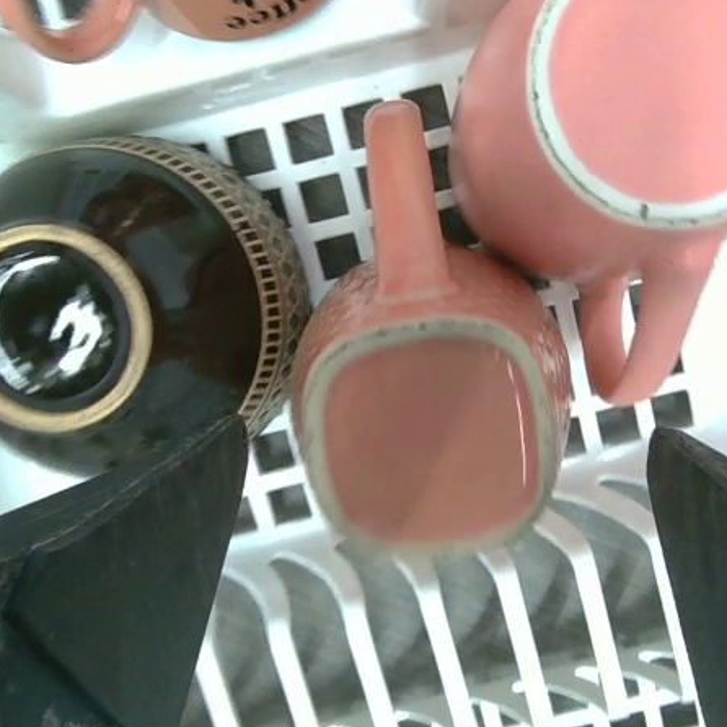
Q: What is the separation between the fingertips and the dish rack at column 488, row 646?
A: Around 0.148 m.
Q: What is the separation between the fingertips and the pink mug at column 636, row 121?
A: Around 0.074 m.
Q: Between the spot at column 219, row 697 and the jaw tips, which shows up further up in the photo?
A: The jaw tips.
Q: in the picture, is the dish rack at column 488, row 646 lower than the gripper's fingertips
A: Yes.
